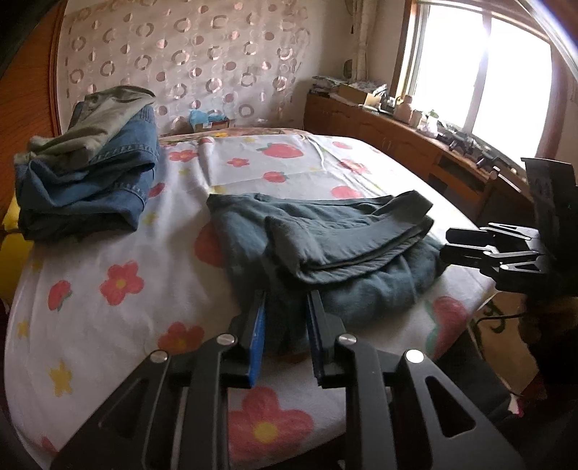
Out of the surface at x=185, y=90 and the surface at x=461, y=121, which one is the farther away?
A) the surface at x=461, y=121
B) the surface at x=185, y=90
B
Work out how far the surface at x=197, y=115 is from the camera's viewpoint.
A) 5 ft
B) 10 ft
A
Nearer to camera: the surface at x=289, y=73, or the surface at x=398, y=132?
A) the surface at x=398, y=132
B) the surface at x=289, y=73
A
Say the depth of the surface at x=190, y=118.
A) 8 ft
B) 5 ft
B
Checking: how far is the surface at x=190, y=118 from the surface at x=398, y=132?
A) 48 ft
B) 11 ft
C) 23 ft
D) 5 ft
D
